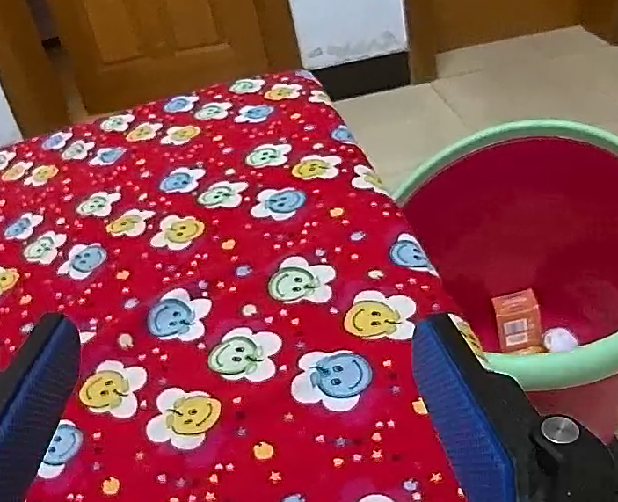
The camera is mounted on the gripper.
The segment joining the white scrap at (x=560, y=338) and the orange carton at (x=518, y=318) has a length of 6 cm.
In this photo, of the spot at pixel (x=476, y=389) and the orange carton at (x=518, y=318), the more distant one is the orange carton at (x=518, y=318).
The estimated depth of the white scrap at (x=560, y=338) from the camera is 51 cm.
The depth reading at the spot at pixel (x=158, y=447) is 24 cm.
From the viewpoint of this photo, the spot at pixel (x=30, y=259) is 37 cm away.
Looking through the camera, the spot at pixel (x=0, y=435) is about 7 cm away.
